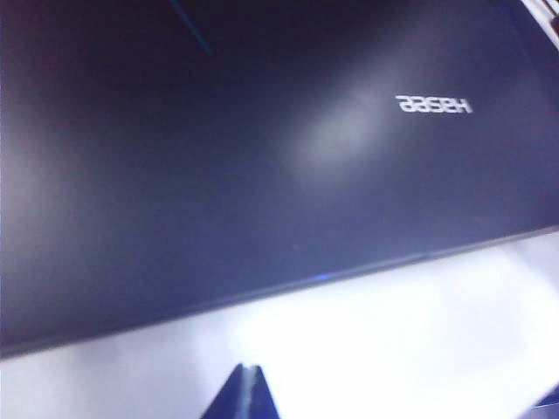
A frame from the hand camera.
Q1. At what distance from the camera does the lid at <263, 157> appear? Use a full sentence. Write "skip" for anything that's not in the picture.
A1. From the viewpoint of this photo, the lid at <263, 157> is 14.9 cm away.

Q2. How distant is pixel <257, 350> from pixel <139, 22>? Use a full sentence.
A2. The 3D distance between pixel <139, 22> and pixel <257, 350> comes to 13.6 cm.

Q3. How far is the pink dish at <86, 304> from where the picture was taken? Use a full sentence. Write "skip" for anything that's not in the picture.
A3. skip

